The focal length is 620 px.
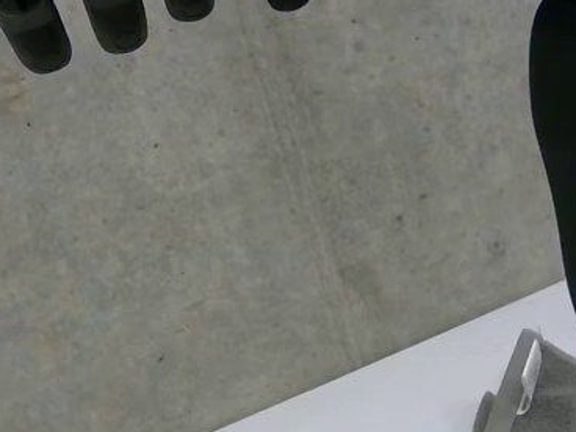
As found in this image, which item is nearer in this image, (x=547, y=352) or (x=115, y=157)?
(x=547, y=352)

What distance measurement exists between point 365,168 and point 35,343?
400 mm

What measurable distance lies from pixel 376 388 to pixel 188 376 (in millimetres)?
206

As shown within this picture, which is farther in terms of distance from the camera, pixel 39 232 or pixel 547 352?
pixel 39 232

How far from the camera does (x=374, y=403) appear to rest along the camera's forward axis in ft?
2.043

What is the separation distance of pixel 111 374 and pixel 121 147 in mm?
240

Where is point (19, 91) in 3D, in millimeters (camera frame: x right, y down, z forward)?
(-261, -121, 611)

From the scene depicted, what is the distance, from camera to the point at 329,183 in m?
0.695

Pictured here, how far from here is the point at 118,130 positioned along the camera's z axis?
63.6 centimetres

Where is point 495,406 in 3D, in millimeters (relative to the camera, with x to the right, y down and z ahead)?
(165, 152, 477)

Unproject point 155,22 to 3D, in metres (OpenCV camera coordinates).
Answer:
(-0.134, -0.196, 0.636)

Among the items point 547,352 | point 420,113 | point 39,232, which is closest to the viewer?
point 547,352

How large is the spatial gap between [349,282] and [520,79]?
0.324 meters

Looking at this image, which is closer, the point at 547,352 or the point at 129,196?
the point at 547,352

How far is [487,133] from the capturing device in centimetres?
73.8

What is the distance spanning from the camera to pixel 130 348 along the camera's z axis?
65.6 cm

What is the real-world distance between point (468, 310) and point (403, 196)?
0.170 m

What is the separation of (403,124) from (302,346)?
0.923 ft

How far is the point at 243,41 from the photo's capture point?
659 millimetres

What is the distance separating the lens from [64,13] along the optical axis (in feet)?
2.019

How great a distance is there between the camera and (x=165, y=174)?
25.63 inches

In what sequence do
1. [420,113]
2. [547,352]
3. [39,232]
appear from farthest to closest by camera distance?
[420,113] → [39,232] → [547,352]

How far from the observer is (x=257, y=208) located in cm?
67.8
